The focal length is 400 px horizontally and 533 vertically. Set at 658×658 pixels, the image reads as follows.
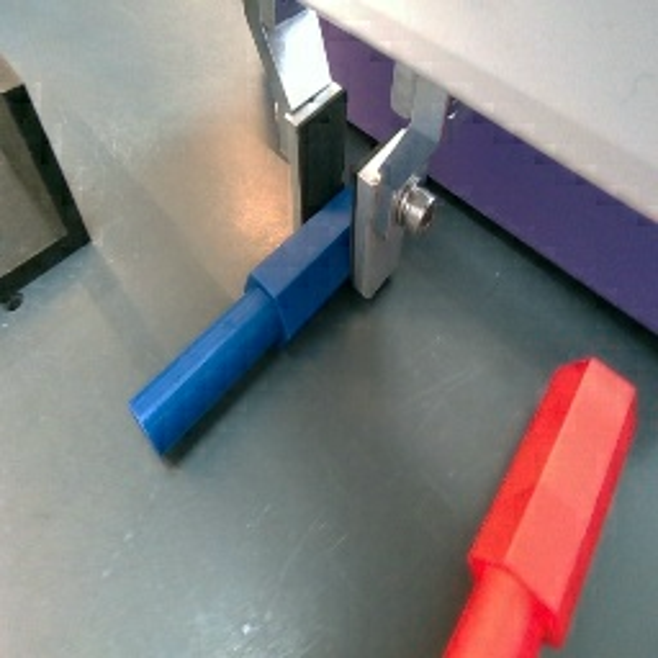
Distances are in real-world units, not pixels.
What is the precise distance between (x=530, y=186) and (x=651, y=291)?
46 millimetres

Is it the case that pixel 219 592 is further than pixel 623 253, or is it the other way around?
pixel 623 253

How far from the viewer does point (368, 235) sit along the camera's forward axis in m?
0.13

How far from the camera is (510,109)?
0.07m

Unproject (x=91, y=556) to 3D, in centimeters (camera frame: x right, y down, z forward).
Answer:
(-6.0, 4.5, 10.3)

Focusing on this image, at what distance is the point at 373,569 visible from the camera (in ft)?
0.34

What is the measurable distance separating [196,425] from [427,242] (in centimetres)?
10.2

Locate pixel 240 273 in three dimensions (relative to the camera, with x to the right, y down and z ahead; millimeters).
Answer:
(-31, -15, 151)

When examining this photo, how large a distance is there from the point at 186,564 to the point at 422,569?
0.200 ft

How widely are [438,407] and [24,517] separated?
120 millimetres

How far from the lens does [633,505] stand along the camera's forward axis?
111 millimetres

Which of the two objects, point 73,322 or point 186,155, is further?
point 186,155

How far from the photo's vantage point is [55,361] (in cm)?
13.2

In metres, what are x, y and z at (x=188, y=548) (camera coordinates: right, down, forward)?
(-0.035, 0.043, 0.105)

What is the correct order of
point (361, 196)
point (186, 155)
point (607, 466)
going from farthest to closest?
point (186, 155), point (361, 196), point (607, 466)

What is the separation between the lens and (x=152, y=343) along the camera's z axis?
0.14 meters

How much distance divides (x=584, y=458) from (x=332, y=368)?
0.07m

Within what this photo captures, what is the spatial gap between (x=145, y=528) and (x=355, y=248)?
0.09m

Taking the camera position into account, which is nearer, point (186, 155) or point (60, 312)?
point (60, 312)

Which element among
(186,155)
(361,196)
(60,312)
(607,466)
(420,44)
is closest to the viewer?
(420,44)

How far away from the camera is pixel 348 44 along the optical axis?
176mm

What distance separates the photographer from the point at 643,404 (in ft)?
0.42

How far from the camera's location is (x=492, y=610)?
84mm
